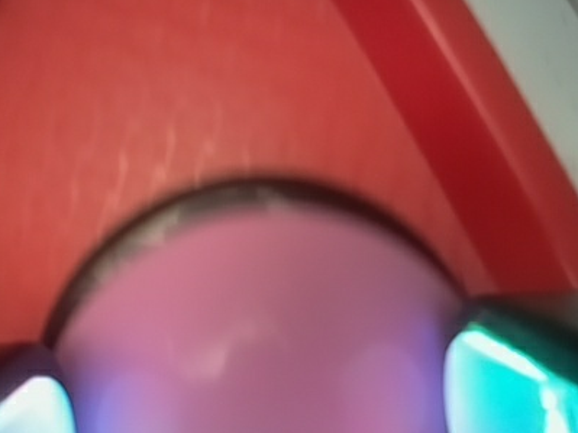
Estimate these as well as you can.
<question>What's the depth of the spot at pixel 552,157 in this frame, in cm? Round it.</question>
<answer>About 10 cm.</answer>
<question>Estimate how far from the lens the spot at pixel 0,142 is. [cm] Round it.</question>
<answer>About 10 cm.</answer>
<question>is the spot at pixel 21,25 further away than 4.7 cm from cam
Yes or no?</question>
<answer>Yes.</answer>
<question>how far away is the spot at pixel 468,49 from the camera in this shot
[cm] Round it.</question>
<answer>About 10 cm.</answer>
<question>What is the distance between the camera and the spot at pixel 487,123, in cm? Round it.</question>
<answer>About 10 cm.</answer>
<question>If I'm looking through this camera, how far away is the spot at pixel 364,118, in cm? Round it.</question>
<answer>About 11 cm.</answer>
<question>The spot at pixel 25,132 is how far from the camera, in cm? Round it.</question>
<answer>About 10 cm.</answer>
